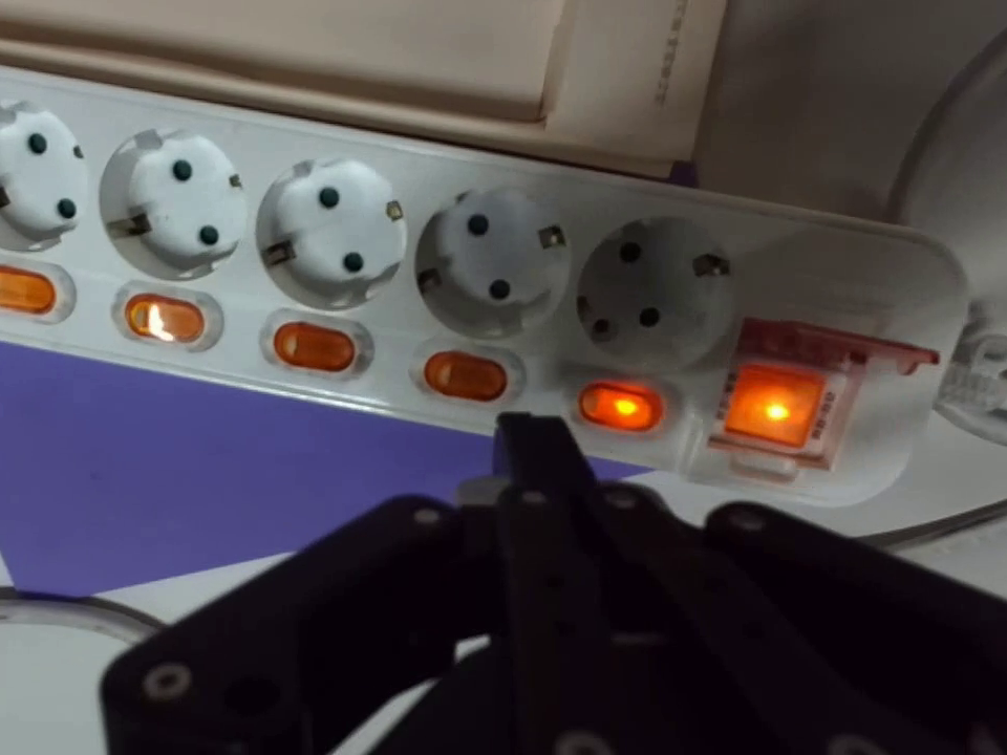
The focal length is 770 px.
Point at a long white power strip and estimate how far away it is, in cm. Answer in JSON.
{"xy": [350, 135], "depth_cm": 19.9}
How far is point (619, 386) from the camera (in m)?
0.21
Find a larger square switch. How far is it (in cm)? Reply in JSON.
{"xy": [776, 407], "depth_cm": 20.9}
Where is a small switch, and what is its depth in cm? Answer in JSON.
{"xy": [618, 407], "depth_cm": 21.2}
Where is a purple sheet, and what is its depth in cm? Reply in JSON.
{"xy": [162, 460], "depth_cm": 26.9}
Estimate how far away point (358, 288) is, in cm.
22.0
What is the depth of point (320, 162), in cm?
20.2
